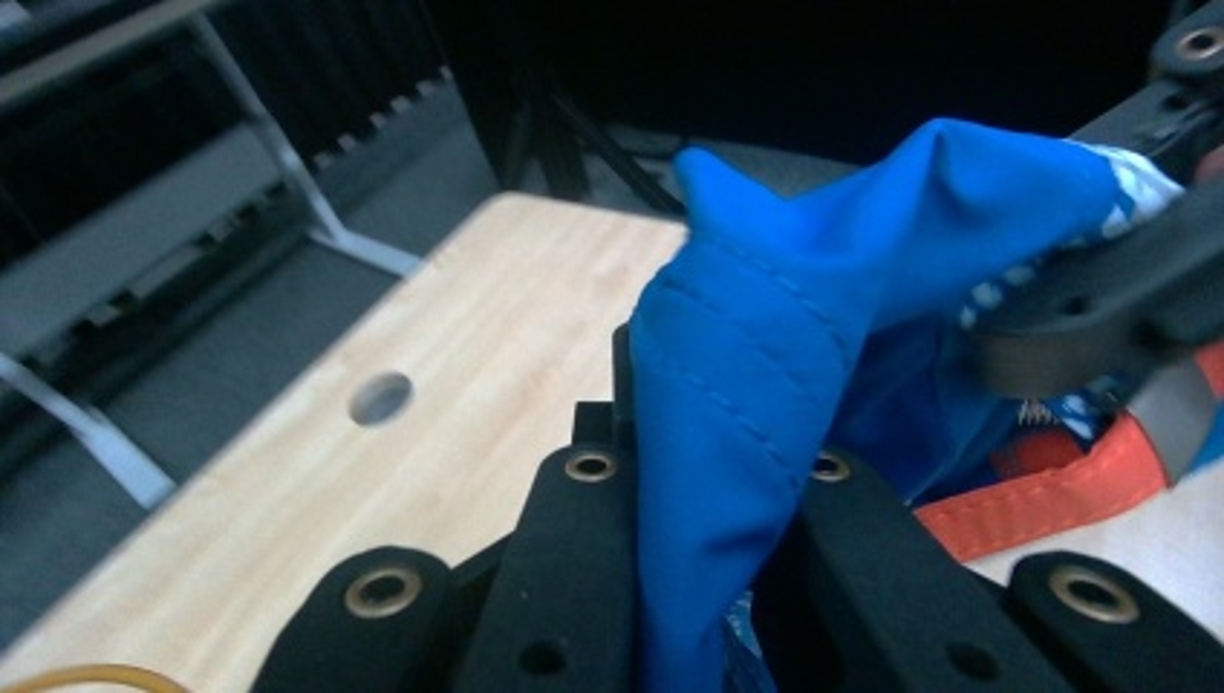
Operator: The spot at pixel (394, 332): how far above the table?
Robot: About 0.000 metres
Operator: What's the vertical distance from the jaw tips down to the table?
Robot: About 0.226 metres
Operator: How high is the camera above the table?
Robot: About 0.312 metres
